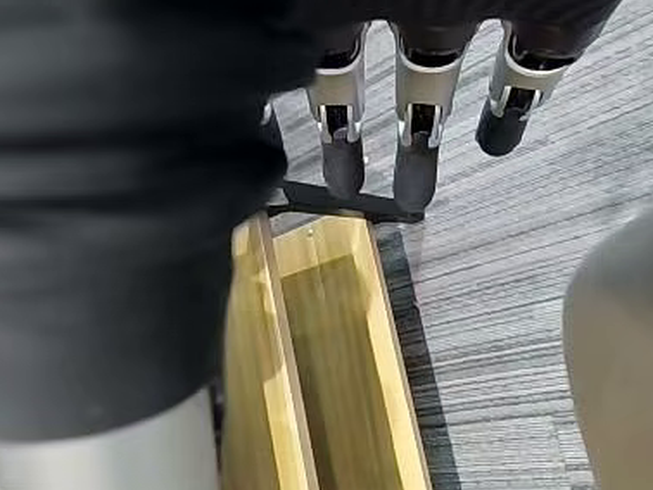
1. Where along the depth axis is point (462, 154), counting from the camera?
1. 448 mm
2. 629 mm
2
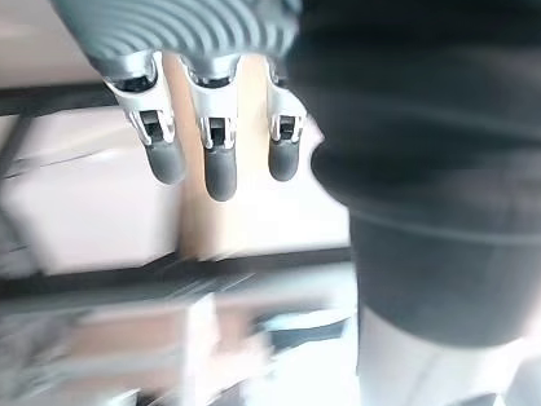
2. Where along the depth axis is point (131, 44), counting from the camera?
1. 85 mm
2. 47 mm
1
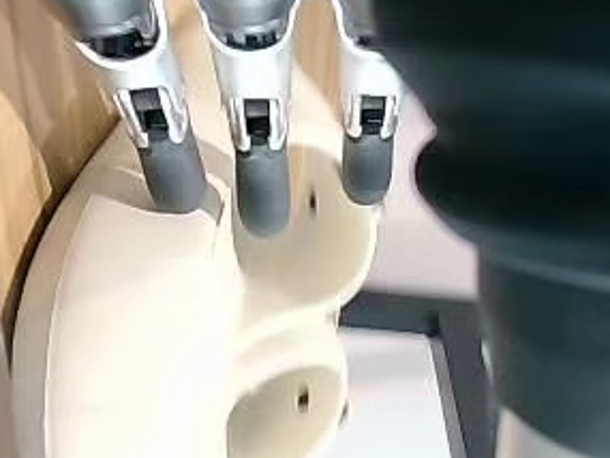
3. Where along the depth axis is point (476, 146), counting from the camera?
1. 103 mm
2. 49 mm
2
